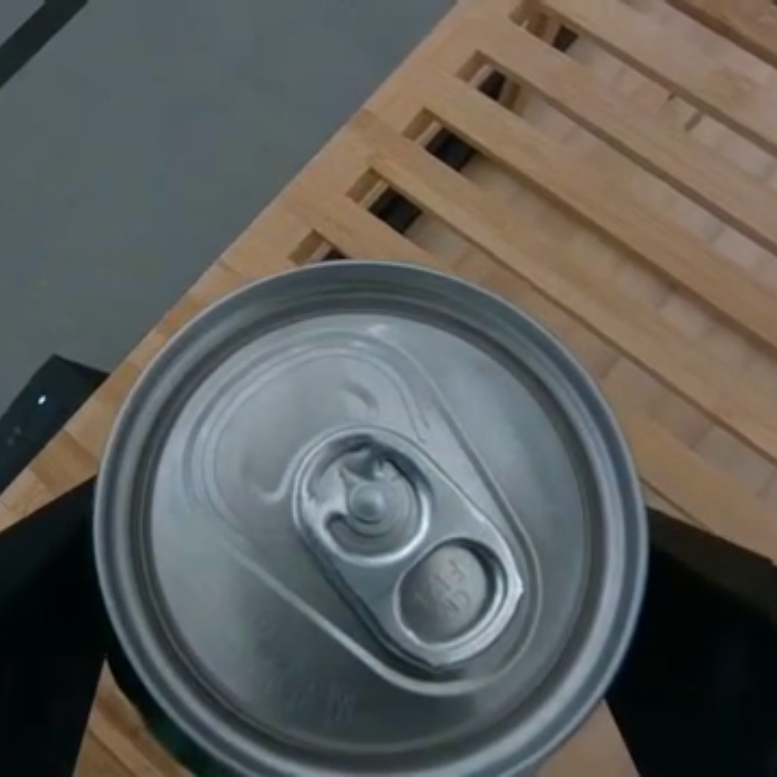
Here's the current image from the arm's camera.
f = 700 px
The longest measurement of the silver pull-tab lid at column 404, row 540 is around 2.5 centimeters.
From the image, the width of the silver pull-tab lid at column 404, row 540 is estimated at 1.5 centimeters.
